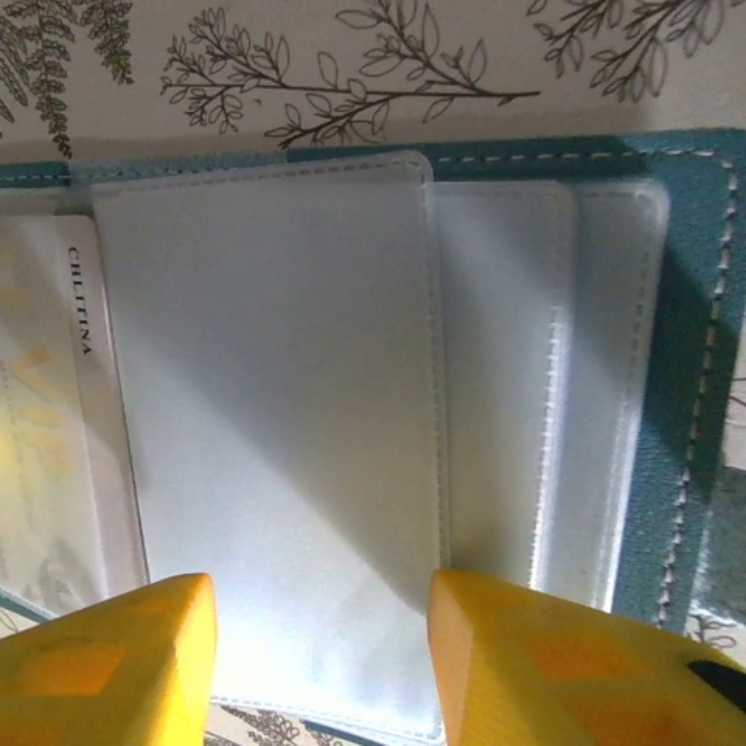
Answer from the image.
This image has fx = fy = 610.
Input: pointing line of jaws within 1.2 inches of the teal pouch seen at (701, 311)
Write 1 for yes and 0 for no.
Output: 0
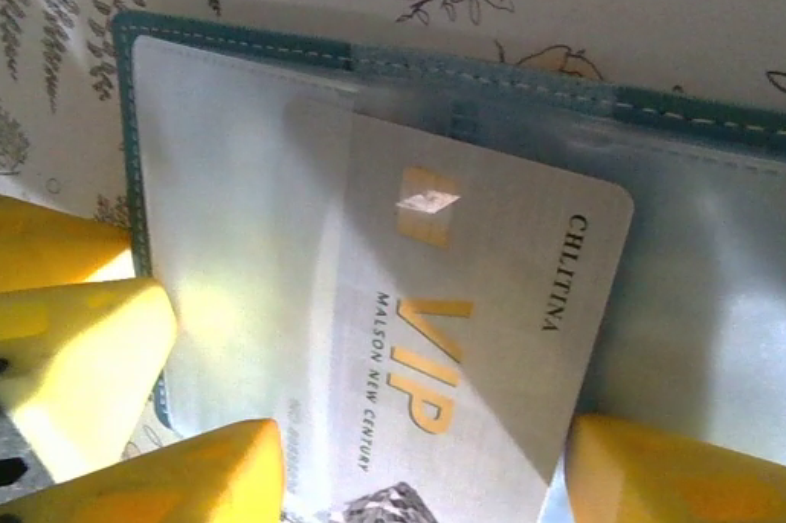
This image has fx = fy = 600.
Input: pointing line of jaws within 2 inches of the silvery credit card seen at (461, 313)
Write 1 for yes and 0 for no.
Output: 1
